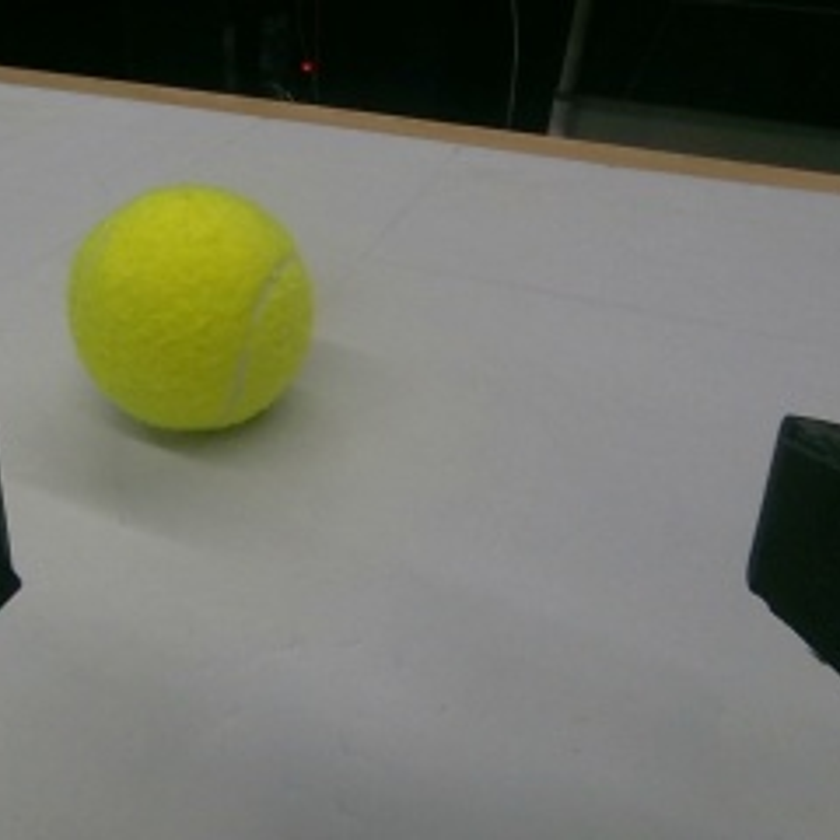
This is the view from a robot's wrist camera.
i need the depth for the tennis ball at (187, 281)
A rough figure will do. Write numbers in words.
Eighteen centimetres.

Is the breadth of the tennis ball at (187, 281) smaller than 2.8 centimetres?
No.

